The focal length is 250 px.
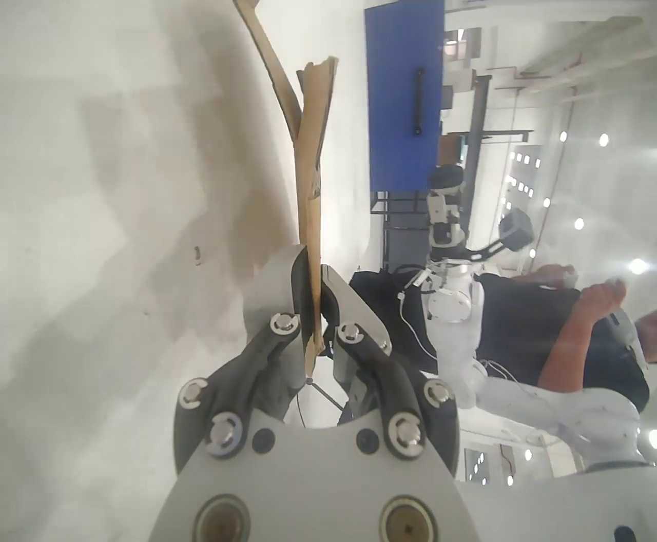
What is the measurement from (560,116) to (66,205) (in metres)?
7.965

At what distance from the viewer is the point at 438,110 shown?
55.4 cm

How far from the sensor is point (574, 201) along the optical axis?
4635 millimetres

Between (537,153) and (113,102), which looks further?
(537,153)

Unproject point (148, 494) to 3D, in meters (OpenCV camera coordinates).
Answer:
(-0.093, 0.122, 0.124)

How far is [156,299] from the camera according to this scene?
0.126 metres

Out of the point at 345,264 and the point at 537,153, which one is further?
the point at 537,153

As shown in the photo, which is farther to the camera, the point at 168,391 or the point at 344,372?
the point at 168,391

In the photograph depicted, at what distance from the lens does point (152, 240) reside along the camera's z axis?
0.400ft

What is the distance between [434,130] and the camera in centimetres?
57.3

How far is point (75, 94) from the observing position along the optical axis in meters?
0.086

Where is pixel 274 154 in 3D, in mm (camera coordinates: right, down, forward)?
(-39, -102, 214)

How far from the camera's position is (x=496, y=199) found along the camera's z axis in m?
5.115

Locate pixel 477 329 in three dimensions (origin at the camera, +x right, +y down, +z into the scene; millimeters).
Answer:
(325, 120, 497)

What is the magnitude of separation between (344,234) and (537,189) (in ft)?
22.356

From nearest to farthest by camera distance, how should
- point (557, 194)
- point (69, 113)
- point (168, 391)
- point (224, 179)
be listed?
point (69, 113)
point (168, 391)
point (224, 179)
point (557, 194)

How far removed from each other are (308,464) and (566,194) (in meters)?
7.194

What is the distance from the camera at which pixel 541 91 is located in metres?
5.035

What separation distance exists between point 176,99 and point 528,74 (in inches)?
318.29

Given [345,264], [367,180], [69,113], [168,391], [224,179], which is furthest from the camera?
[367,180]

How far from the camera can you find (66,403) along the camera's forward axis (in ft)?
0.297

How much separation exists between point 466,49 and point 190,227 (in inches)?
300.09

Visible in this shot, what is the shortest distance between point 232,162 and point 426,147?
57.5 cm
